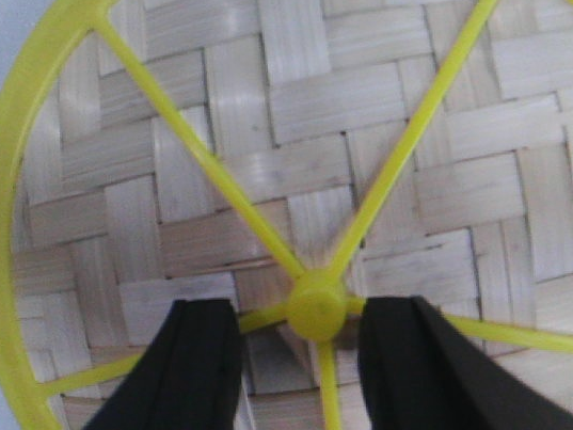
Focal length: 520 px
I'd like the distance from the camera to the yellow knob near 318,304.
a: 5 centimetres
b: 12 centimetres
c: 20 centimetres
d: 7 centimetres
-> b
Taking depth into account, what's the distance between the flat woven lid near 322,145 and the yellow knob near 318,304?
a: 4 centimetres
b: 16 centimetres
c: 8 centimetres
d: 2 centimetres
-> a
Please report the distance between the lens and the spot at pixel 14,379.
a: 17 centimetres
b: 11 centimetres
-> a
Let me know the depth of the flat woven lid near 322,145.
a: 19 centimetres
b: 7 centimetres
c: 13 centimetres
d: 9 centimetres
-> c
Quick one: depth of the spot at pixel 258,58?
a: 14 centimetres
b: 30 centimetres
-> a
